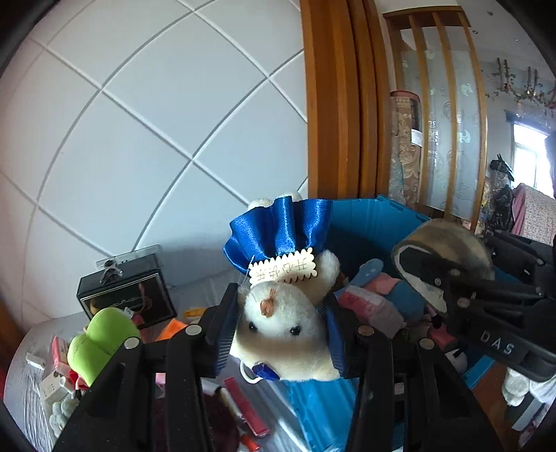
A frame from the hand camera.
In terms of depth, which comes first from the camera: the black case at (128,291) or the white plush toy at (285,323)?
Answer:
the white plush toy
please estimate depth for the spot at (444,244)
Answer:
around 107 mm
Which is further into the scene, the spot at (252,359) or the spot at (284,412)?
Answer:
the spot at (284,412)
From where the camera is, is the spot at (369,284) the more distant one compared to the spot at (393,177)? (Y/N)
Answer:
N
